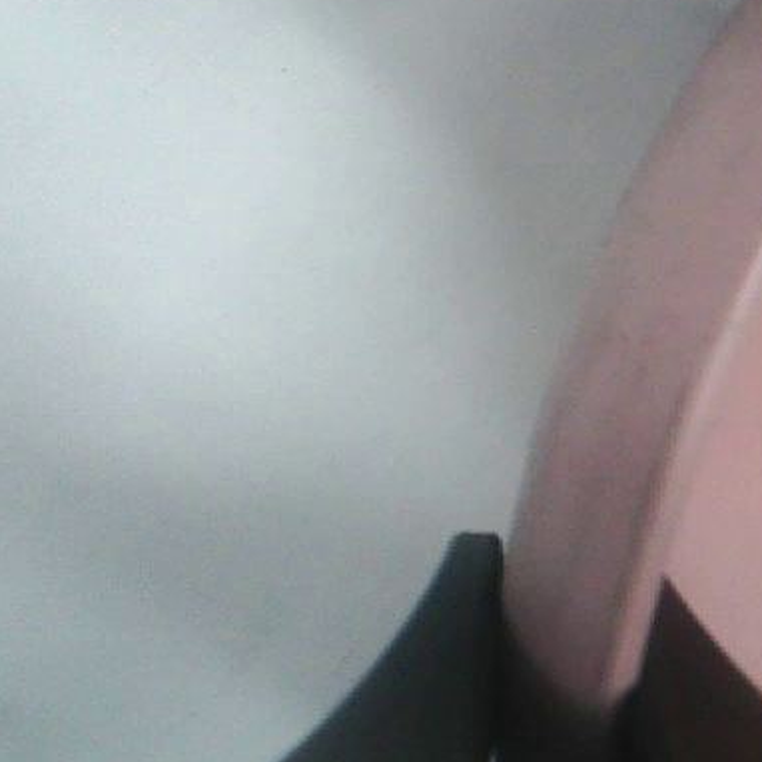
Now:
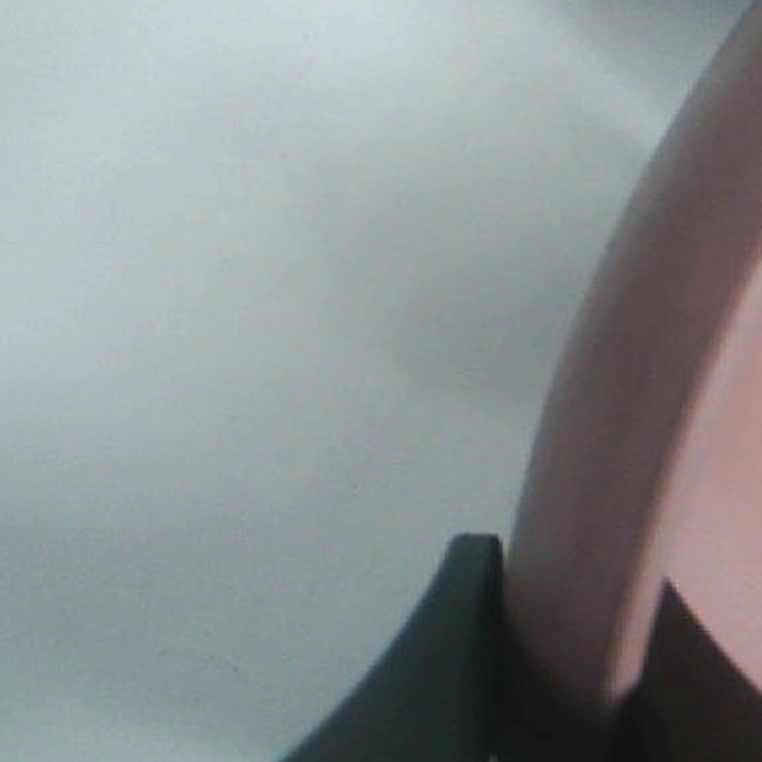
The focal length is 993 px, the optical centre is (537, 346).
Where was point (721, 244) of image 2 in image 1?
moved
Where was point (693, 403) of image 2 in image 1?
moved
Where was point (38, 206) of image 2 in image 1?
out of view
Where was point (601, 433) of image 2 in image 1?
moved
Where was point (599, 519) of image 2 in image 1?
moved
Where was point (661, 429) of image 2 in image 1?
moved
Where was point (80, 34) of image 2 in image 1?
out of view
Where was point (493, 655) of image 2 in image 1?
on the gripper
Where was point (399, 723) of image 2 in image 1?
on the gripper
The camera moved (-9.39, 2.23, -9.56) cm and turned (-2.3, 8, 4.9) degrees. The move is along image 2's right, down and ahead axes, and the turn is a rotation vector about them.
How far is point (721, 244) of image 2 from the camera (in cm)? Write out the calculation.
Same point in image 1: it moved, so can't triangulate
Depth by eye ≈ 7.9 cm
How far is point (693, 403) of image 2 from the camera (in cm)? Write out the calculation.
Same point in image 1: it moved, so can't triangulate
Depth by eye ≈ 7.6 cm
